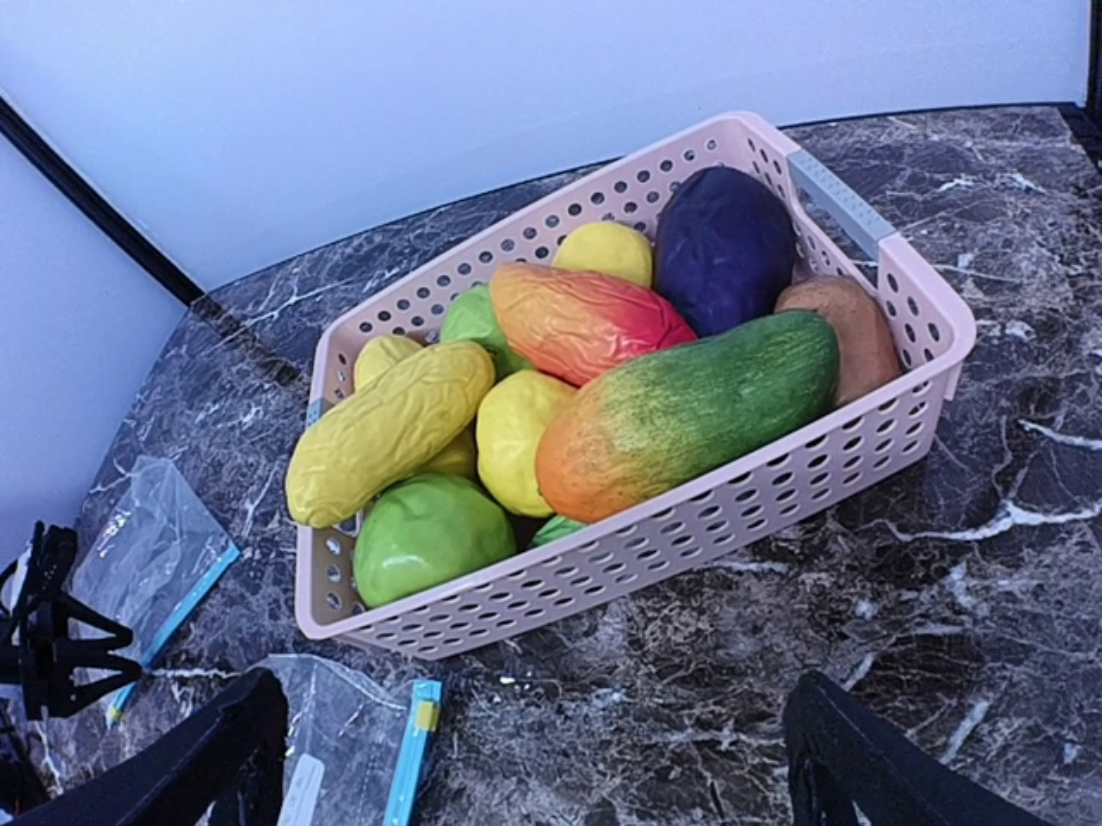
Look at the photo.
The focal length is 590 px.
Could you work out the distance between the pink basket at (879, 434) and the food at (675, 413)?
[1] 165 millimetres
[2] 41 millimetres
[3] 83 millimetres
[4] 330 millimetres

3

Seen from the camera, which is farther off, the white label or the pink basket?
[1] the pink basket
[2] the white label

2

Would the food at (675, 413) make it through a 57 millimetres-wide passage?
[1] No
[2] Yes

2

